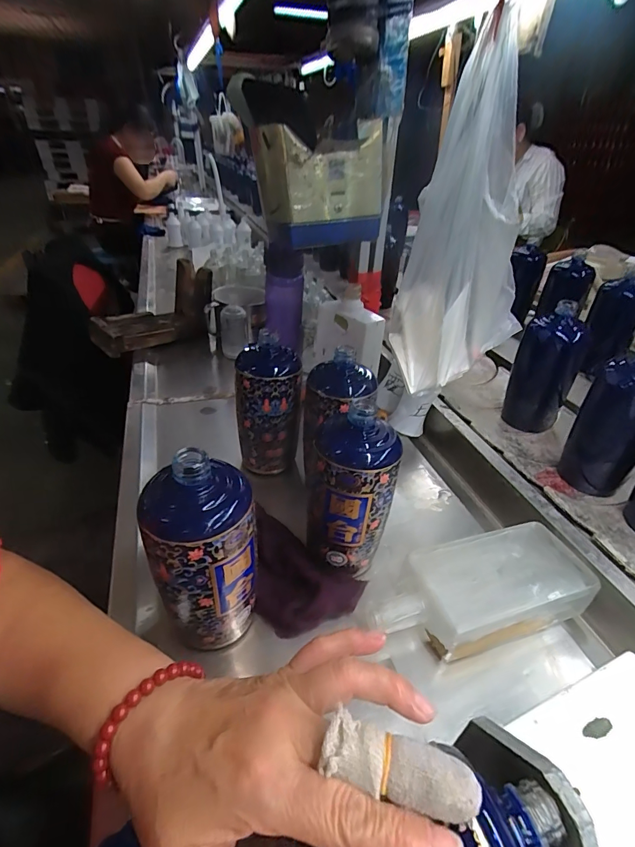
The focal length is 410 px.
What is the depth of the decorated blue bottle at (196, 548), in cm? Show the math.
Endpoints: (190, 446), (206, 650)
Physical span ≈ 16.2 cm
Span in the image = sqrt((206 - 190)^2 + (650 - 446)^2) = 205 px
Depth = focal length * physical span / span in the image = 410 * 16.2 / 205 = 32.4 cm
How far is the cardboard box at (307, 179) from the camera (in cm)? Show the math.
Endpoints: (257, 182), (382, 182)
Physical span ≈ 17.2 cm
Span in the image = 382 - 257 = 125 px
Depth = focal length * physical span / span in the image = 410 * 17.2 / 125 = 56.4 cm
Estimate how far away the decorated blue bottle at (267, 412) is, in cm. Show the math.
Endpoints: (267, 331), (267, 476)
Physical span ≈ 18.7 cm
Span in the image = 476 - 331 = 145 px
Depth = focal length * physical span / span in the image = 410 * 18.7 / 145 = 52.9 cm
